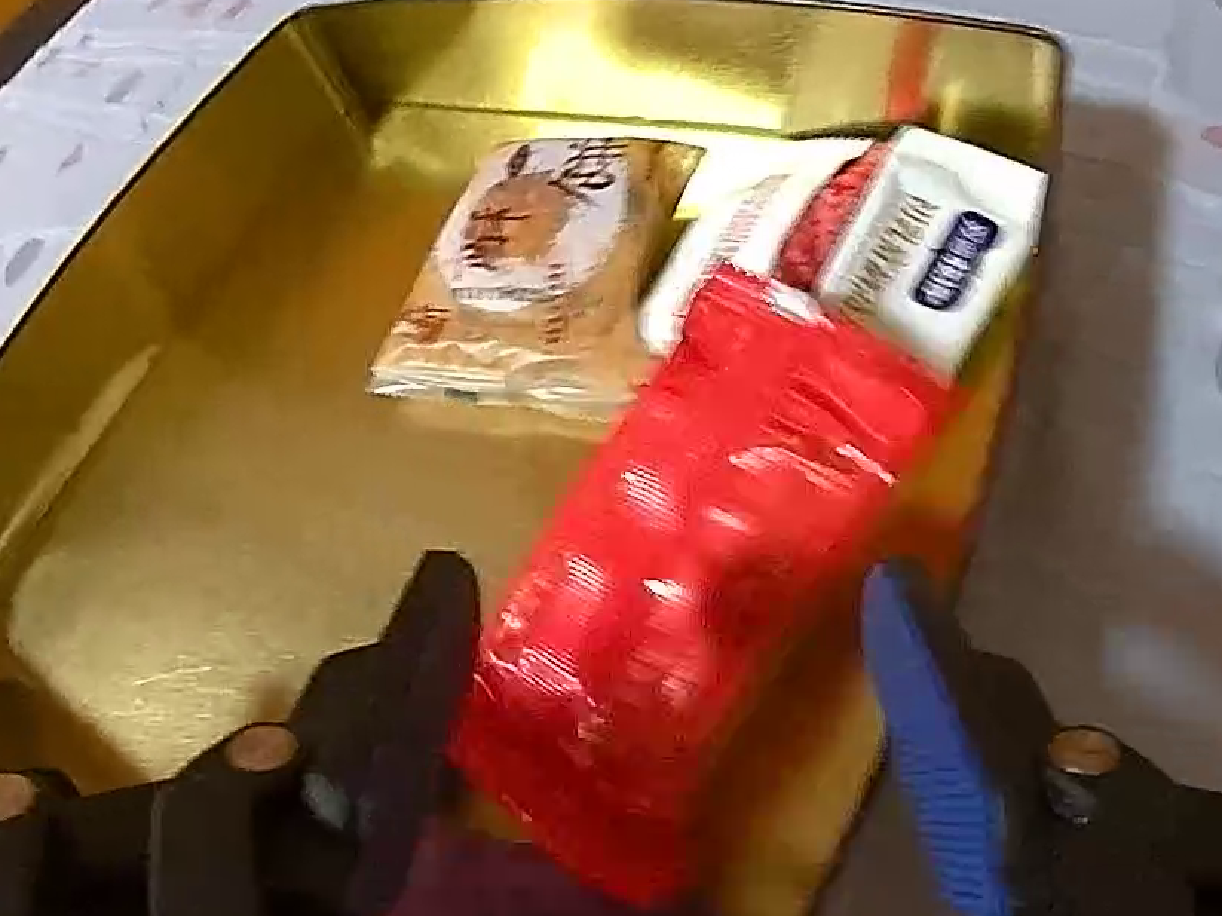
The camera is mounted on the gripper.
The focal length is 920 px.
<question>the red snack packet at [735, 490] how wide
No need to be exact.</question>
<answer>50 millimeters.</answer>
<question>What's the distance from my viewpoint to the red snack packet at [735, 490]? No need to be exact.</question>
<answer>170 millimeters.</answer>
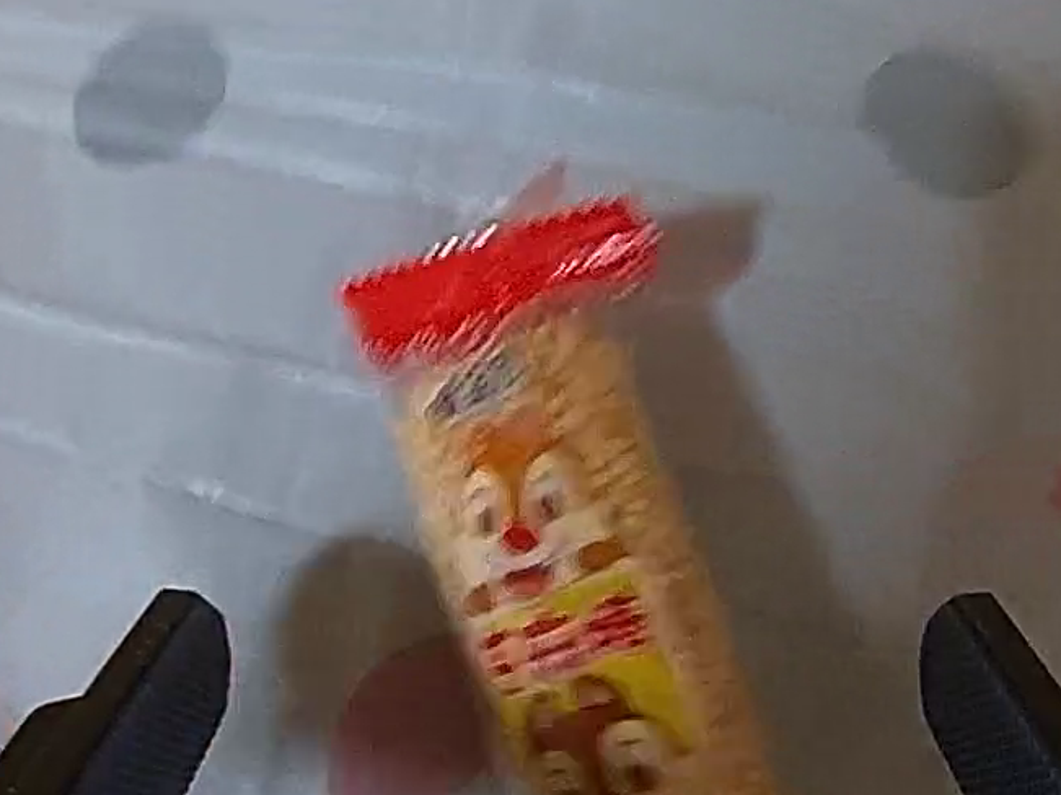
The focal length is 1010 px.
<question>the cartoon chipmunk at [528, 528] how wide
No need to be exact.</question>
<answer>16 millimeters.</answer>
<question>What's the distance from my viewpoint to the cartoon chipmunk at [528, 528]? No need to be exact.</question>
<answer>112 millimeters.</answer>
